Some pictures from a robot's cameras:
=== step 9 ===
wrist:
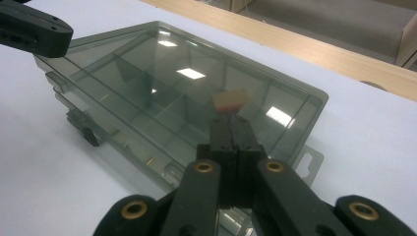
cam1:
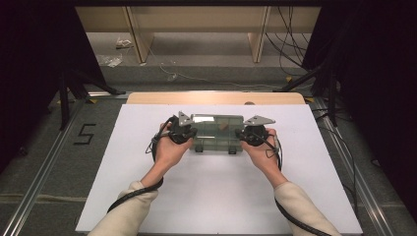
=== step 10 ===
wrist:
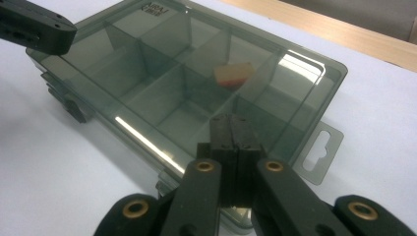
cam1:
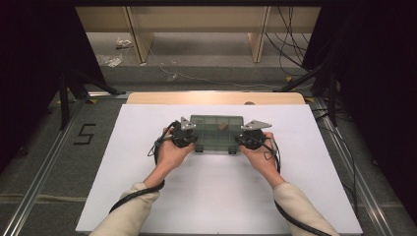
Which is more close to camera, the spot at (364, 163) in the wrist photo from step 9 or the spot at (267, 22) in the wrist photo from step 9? The spot at (364, 163) in the wrist photo from step 9
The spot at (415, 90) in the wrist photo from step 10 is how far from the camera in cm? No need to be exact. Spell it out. Twenty centimetres
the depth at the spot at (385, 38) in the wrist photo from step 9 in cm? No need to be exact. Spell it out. One hundred fifty-seven centimetres
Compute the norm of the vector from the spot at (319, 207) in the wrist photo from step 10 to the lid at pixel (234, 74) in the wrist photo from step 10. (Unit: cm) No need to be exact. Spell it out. Fifteen centimetres
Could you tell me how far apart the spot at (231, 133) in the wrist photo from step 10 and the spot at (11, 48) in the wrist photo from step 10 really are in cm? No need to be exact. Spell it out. Twenty-eight centimetres
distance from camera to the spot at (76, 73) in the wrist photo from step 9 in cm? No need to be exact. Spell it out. Seventeen centimetres
